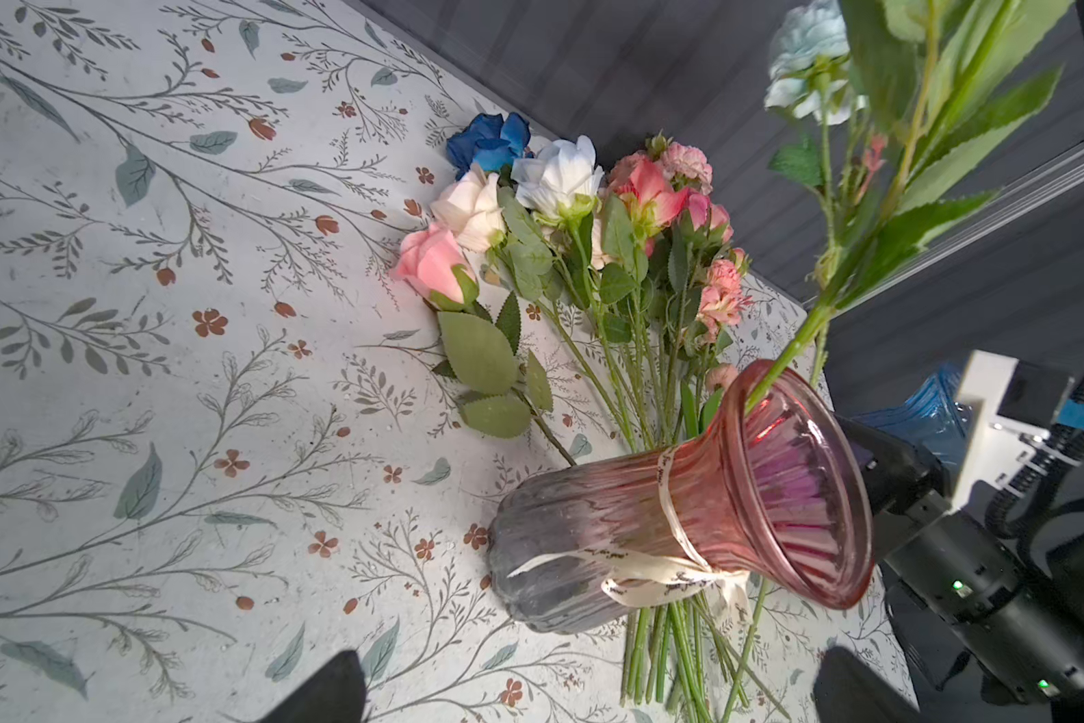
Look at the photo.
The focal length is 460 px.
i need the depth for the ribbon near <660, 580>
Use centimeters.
21.2cm
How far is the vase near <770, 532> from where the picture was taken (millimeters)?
162mm
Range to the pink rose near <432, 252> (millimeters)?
333mm
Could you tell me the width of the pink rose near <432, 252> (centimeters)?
4.5cm
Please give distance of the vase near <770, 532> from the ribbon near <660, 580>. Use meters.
0.067m
